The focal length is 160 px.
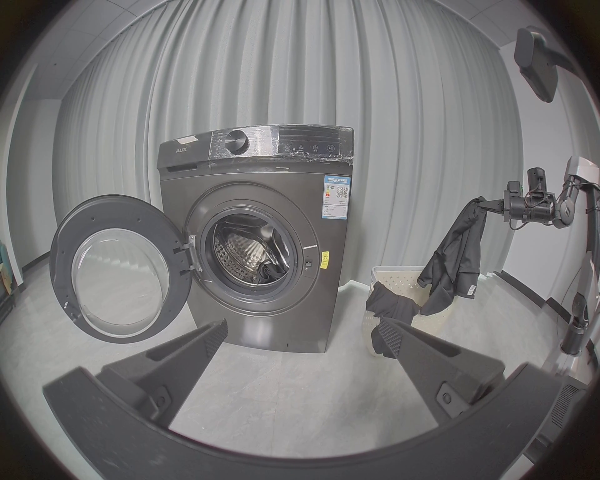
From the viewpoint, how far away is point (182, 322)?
730 mm

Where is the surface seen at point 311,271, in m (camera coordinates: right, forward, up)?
(0.036, 0.494, -0.099)

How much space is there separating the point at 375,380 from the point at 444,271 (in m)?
0.517

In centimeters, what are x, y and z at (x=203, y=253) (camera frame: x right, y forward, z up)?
(-32.7, 50.0, -4.9)

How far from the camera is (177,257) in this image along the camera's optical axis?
1.436 feet

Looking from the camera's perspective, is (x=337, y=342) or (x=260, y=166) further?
(x=337, y=342)

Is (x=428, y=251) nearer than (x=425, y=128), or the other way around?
(x=425, y=128)

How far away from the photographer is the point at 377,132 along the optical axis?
830mm

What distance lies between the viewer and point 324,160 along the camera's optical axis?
0.373 metres

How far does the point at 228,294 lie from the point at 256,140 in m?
0.511

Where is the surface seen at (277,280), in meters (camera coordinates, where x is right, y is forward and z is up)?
(-0.085, 0.602, -0.154)

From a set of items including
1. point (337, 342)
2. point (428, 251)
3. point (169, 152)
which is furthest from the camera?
point (428, 251)

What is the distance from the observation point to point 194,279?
0.535 metres

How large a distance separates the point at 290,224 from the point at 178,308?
488 mm

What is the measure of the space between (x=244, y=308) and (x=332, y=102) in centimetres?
116.0

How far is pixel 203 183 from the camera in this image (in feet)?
1.352

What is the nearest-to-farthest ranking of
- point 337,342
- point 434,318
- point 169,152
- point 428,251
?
point 169,152, point 434,318, point 337,342, point 428,251

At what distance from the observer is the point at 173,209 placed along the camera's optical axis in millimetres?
447

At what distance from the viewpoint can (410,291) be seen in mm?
737

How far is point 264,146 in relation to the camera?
36.9 centimetres

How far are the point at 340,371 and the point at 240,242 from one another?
68.4 centimetres

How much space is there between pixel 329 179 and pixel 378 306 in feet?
1.473

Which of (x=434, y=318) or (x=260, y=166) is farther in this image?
(x=434, y=318)
